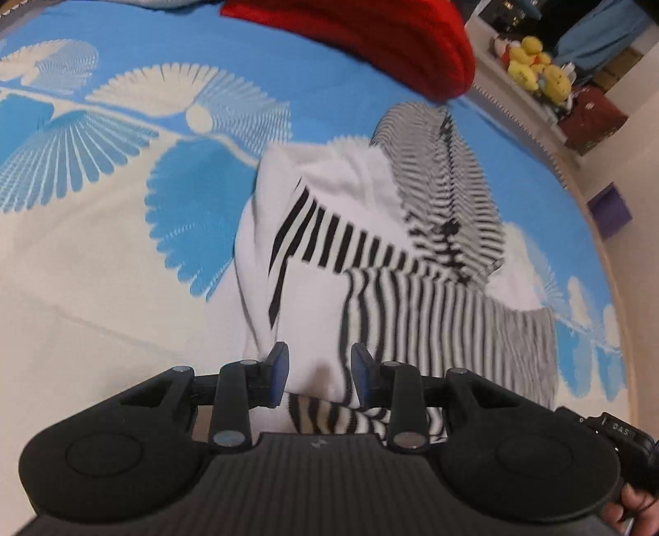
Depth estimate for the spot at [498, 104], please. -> 100.3 cm
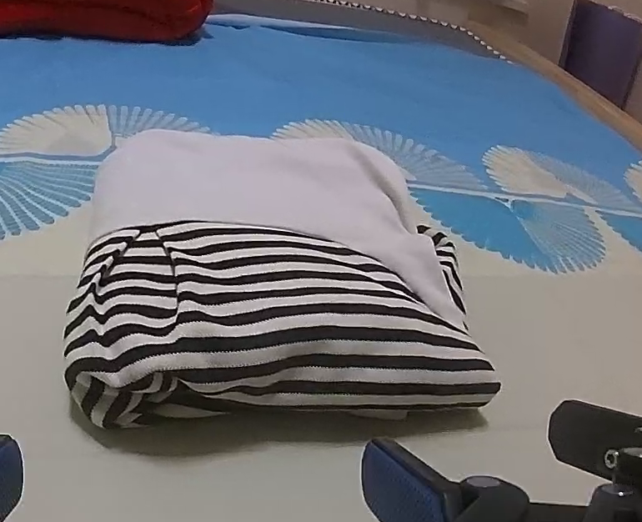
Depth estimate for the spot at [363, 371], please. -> 36.2 cm
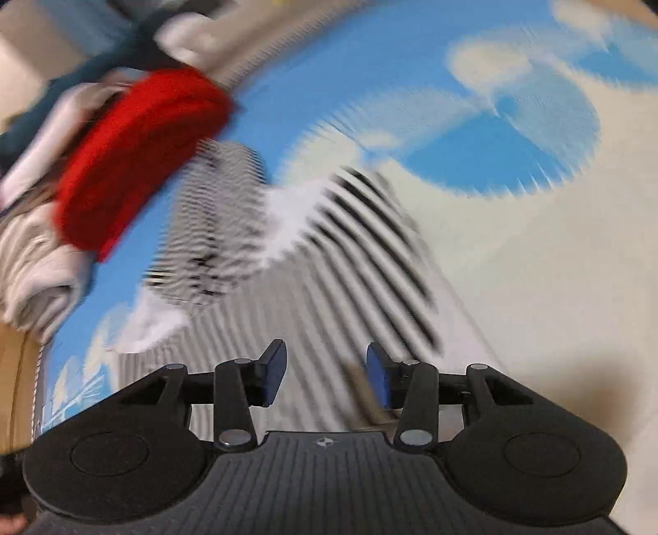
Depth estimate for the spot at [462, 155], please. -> 28.2 cm
